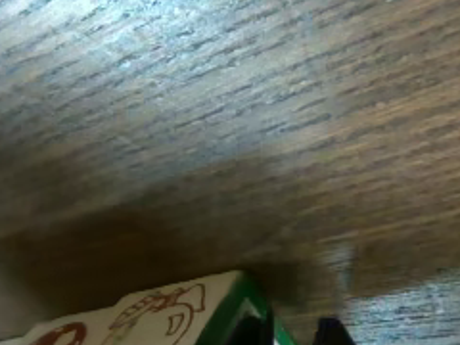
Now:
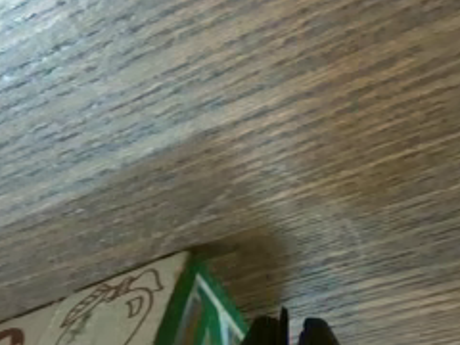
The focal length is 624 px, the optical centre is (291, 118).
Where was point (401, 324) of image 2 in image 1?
out of view
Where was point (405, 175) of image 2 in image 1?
out of view
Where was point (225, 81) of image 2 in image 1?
[289, 107]
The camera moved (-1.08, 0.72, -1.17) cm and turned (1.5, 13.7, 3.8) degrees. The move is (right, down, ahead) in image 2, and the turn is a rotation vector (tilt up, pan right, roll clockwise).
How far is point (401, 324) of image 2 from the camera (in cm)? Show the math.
In image 1: out of view, so can't triangulate
Depth by eye ~ 11.6 cm
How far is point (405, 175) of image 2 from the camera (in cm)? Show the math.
In image 1: out of view, so can't triangulate
Depth by eye ~ 10.2 cm
